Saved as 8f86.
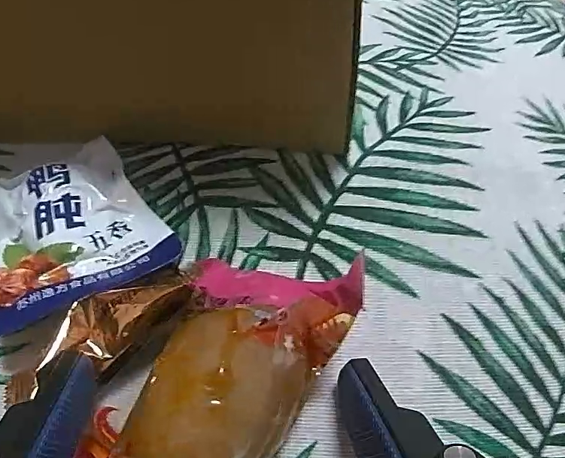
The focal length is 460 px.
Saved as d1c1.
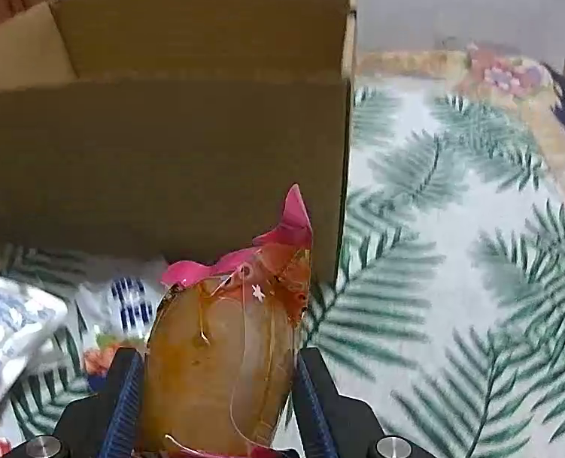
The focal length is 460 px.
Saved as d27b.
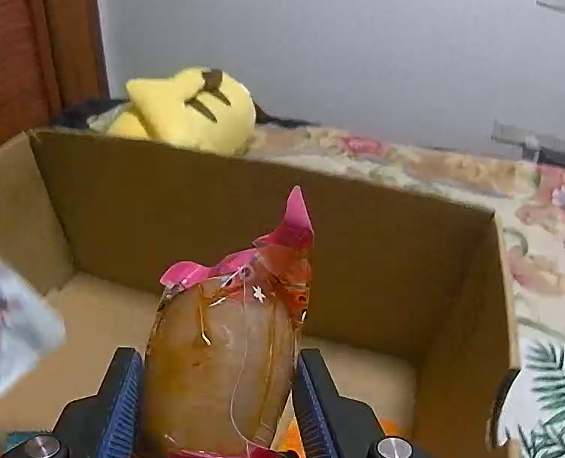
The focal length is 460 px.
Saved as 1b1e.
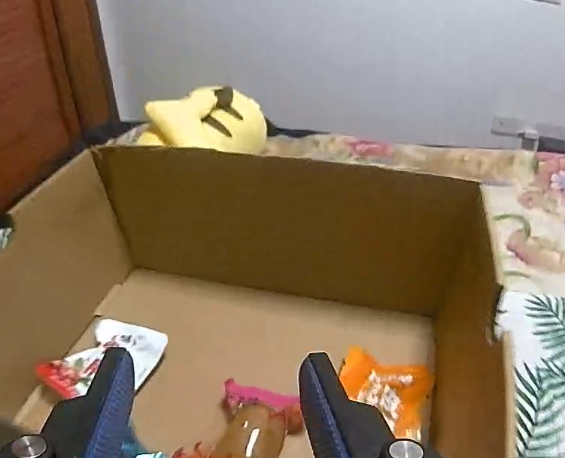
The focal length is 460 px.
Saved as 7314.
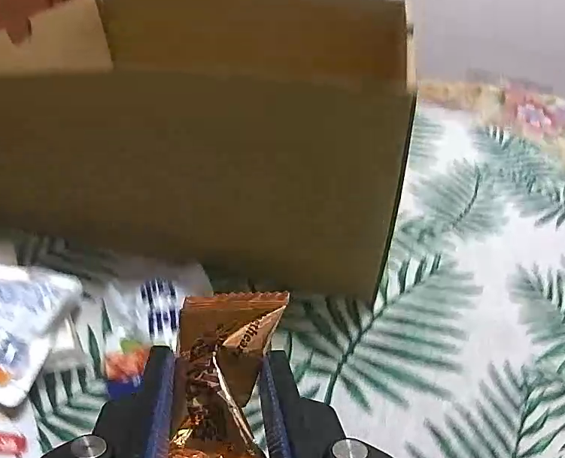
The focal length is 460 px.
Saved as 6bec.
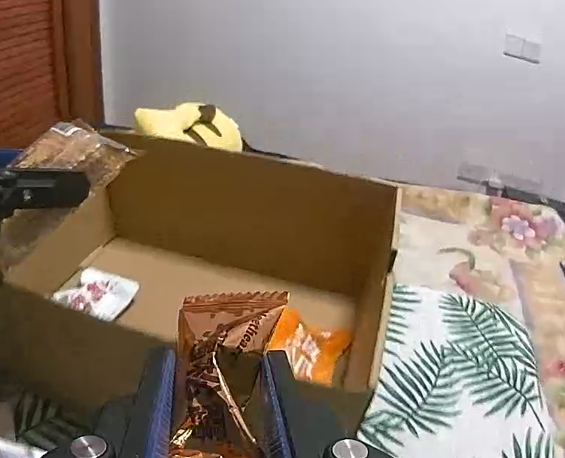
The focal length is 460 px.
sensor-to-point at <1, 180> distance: 15.8 cm.
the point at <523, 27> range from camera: 165.4 cm.
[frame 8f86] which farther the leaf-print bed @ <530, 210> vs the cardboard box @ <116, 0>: The leaf-print bed.
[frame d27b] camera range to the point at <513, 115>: 175.9 cm.
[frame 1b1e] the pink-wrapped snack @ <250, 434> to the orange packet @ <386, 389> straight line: 9.8 cm.
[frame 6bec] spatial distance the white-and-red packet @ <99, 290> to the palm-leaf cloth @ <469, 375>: 34.7 cm.
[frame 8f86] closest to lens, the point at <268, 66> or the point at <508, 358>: The point at <508, 358>.
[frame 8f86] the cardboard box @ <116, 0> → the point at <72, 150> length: 8.3 cm.
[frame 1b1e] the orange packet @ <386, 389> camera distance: 28.9 cm.
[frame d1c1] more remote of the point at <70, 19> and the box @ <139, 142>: The point at <70, 19>.
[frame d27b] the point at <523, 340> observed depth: 31.6 cm.
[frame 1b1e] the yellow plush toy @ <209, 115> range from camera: 102.9 cm.
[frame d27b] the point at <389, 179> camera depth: 105.0 cm.
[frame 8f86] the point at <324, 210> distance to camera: 16.9 cm.
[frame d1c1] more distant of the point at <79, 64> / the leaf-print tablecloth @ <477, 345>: The point at <79, 64>.
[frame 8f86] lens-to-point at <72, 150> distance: 19.2 cm.
